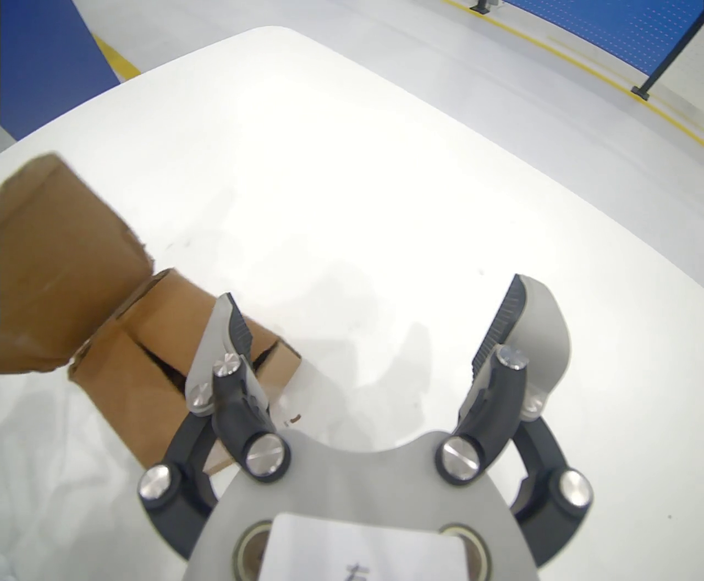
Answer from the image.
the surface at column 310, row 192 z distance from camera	11.0 inches.
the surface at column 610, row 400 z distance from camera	8.5 inches.
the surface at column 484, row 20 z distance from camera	84.6 inches.
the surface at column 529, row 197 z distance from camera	12.1 inches.
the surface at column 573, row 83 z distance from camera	70.6 inches.
